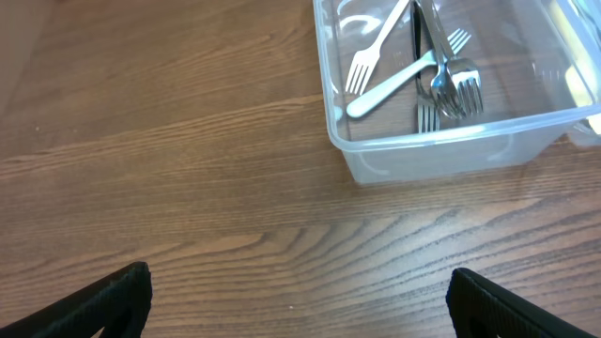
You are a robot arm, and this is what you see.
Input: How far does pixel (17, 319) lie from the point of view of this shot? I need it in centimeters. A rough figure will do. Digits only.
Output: 33
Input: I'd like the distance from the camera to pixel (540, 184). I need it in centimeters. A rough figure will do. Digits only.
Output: 26
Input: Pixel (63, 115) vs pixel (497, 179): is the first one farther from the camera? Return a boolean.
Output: true
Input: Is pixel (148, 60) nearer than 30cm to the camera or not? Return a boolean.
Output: false
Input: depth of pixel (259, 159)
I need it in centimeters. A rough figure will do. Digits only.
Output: 34
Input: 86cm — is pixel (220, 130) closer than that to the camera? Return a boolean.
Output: true
